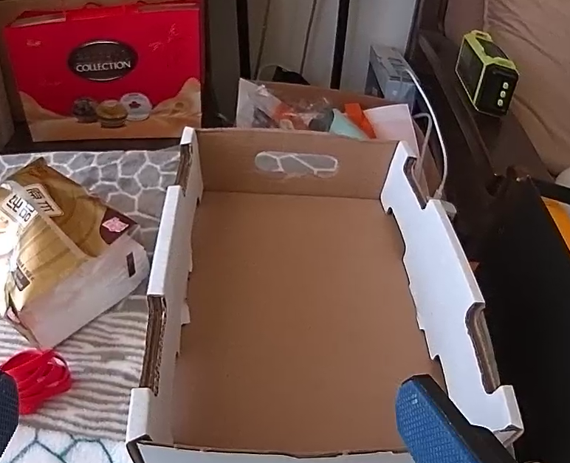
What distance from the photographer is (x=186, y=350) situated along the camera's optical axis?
0.265 metres

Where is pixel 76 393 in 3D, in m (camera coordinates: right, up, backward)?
(-0.118, -0.095, -0.231)

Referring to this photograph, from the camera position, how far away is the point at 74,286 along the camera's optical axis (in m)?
0.242

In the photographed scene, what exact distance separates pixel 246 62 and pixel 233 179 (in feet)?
2.231

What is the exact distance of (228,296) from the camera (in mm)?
302

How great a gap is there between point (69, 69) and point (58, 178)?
456 millimetres

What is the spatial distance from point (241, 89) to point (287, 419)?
66.0cm

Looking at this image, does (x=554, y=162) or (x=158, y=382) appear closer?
(x=158, y=382)

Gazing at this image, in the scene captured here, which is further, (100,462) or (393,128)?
(393,128)

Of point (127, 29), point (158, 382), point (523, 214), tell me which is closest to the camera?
point (158, 382)

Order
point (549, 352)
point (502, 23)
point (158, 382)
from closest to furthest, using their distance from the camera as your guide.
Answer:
point (158, 382) → point (549, 352) → point (502, 23)

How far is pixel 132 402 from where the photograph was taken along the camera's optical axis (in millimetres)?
172

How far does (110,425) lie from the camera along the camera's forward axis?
22.1 centimetres

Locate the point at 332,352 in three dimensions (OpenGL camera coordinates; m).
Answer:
(0.031, -0.075, -0.279)

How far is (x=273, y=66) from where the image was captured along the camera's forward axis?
1.110 meters

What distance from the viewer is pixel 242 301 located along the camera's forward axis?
0.300 meters

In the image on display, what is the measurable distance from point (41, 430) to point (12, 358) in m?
0.045

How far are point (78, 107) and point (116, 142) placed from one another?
94 millimetres

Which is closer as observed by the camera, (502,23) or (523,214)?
(523,214)

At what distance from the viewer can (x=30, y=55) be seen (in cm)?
61.6

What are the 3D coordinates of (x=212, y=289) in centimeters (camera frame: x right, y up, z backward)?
(-4.9, -3.9, -30.4)

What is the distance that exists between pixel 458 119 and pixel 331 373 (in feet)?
1.733

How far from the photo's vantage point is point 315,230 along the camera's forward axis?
1.191ft
